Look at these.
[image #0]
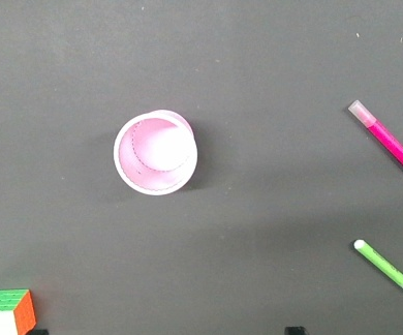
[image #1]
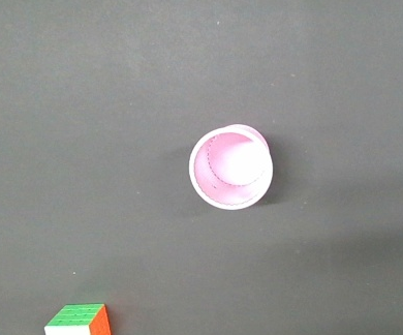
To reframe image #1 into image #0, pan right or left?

right

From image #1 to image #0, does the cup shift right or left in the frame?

left

